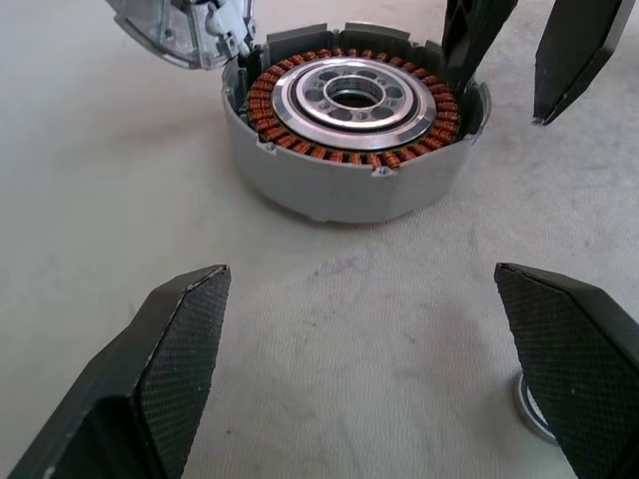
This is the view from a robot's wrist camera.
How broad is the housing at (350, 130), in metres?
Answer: About 0.086 metres, judging by the image.
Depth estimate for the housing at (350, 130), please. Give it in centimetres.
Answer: Around 13.2 centimetres.
